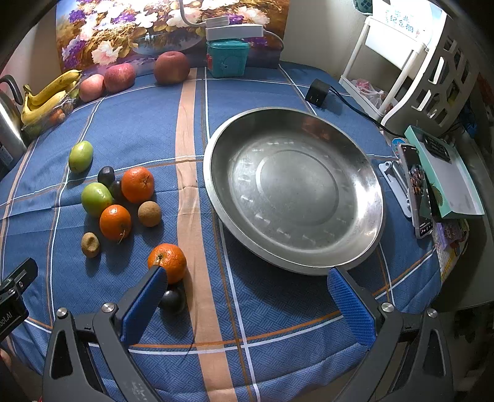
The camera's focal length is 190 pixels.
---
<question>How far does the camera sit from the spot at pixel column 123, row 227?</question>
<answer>160mm</answer>
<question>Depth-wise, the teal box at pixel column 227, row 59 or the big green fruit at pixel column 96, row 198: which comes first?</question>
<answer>the big green fruit</answer>
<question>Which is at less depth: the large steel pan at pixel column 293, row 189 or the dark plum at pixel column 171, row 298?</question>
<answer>the dark plum</answer>
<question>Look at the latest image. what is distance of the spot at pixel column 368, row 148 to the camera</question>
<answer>297mm</answer>
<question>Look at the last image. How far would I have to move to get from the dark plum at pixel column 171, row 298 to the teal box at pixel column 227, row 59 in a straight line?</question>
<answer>413mm</answer>
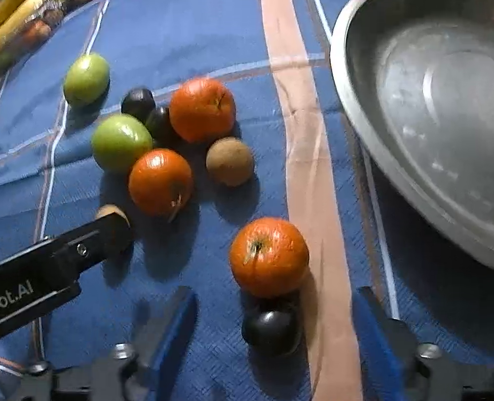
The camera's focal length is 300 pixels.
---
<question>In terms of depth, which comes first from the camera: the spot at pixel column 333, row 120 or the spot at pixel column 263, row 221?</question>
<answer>the spot at pixel column 263, row 221</answer>
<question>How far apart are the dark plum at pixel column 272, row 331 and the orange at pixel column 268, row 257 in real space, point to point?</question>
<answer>33mm</answer>
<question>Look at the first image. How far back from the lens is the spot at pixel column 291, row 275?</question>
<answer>182mm</answer>
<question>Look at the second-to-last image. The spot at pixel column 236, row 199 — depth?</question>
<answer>209mm</answer>
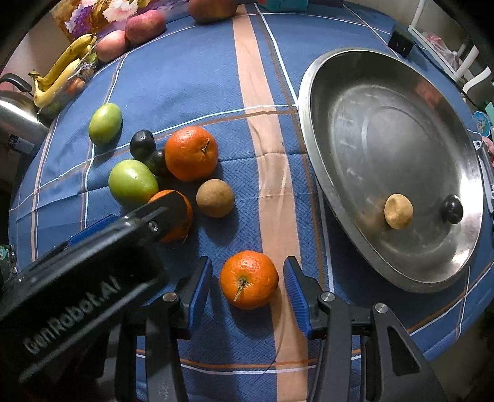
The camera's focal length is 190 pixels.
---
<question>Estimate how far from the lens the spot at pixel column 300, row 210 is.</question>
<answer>130mm</answer>
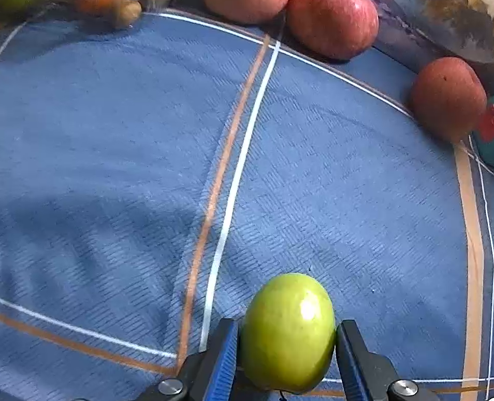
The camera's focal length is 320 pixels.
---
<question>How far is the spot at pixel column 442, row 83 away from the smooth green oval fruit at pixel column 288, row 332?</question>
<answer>243mm</answer>
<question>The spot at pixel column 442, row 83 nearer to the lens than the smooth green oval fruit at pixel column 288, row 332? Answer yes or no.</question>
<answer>no</answer>
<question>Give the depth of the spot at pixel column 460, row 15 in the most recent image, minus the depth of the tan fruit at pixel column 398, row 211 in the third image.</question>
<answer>130mm</answer>
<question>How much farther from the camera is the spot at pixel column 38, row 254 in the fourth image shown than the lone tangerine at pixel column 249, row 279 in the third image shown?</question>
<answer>27mm</answer>
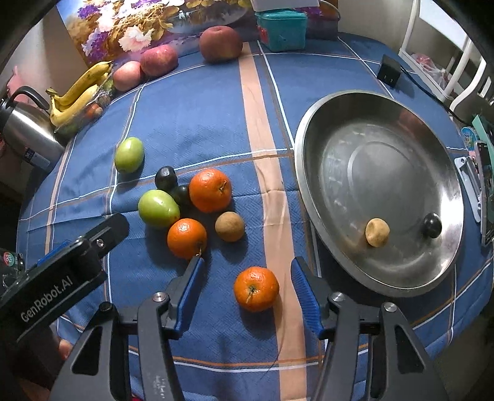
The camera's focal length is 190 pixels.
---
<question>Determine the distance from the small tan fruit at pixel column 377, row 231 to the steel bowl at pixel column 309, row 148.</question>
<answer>99mm</answer>
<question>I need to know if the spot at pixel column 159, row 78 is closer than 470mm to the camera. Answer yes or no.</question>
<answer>yes</answer>
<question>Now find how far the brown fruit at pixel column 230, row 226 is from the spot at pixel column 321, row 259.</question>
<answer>87mm</answer>
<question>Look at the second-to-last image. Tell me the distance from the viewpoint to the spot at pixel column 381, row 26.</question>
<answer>272mm</answer>
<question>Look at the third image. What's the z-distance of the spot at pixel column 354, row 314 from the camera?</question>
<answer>66mm</answer>
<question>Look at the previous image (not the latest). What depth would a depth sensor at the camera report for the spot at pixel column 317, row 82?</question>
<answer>230mm</answer>
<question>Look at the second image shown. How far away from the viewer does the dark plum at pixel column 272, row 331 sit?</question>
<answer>123mm</answer>
